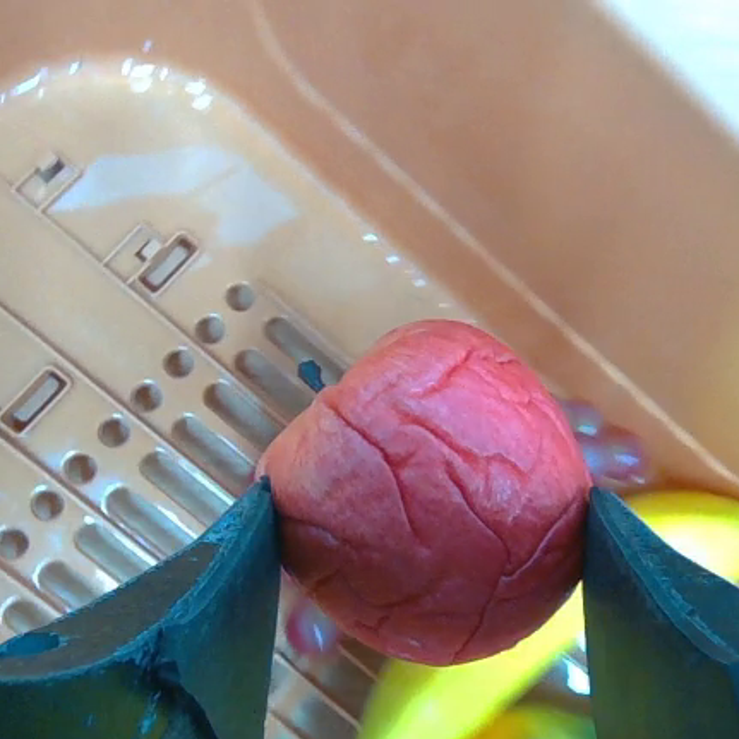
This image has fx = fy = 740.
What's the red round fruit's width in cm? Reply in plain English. About 6 cm, judging by the image.
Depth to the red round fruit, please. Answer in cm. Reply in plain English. It's about 12 cm away.
